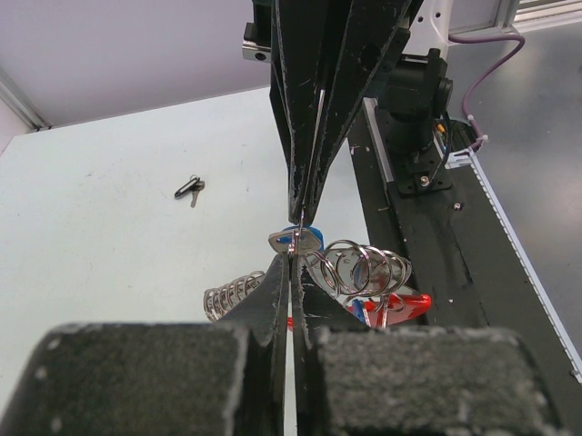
Of the point at (x=157, y=171) and the point at (x=25, y=292), which has the smaller depth?
=> The point at (x=25, y=292)
i need the depth for the point at (x=530, y=146)
Give it in meters.
=> Around 0.493 meters
which is deeper the point at (x=337, y=228) or the point at (x=221, y=189)
=> The point at (x=221, y=189)
So how far away from us is the point at (x=513, y=137) in this picture (meters)?
=> Around 0.509 meters
What's the distance from my viewpoint to the point at (x=391, y=170) (meters)?
=> Around 0.510 meters
Could you tell me how far apart the point at (x=337, y=228) and the point at (x=221, y=189) really are (meters)?
=> Around 0.198 meters
